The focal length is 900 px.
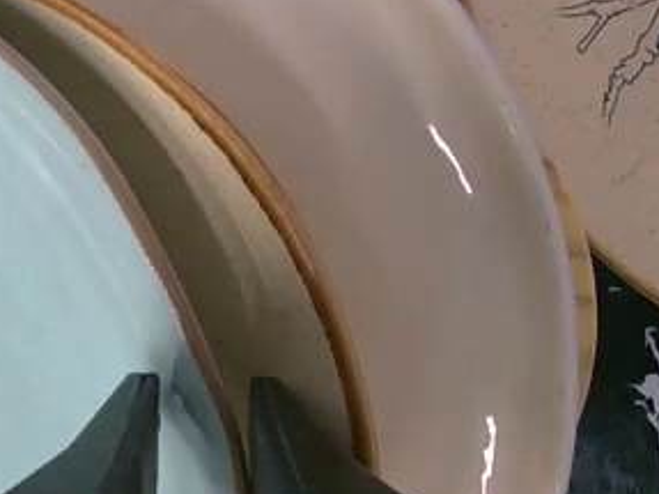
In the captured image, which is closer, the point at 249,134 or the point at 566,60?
the point at 249,134

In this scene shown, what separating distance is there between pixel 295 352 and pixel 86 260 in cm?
3.3

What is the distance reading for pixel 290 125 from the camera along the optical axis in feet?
0.42

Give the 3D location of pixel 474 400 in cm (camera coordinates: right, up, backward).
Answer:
(2.1, -2.3, -13.8)

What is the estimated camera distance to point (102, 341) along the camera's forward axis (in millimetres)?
134

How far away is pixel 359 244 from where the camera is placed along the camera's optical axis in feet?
0.43

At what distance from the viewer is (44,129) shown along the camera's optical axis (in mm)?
121

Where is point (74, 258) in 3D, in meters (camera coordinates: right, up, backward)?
(-0.038, -0.002, -0.129)

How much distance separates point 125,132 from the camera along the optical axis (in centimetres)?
12.8

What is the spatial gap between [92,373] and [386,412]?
0.05 meters

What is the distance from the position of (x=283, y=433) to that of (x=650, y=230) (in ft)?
0.34

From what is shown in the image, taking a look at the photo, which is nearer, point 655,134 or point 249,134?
point 249,134

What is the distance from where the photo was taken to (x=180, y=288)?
12.6cm

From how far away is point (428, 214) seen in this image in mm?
133

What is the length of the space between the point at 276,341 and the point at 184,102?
3.6cm

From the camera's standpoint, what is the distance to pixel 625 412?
0.23 m

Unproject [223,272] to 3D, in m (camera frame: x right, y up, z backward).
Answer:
(-0.015, -0.004, -0.130)

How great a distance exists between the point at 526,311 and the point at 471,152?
0.081ft

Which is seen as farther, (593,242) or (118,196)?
(593,242)

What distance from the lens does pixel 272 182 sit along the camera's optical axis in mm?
124
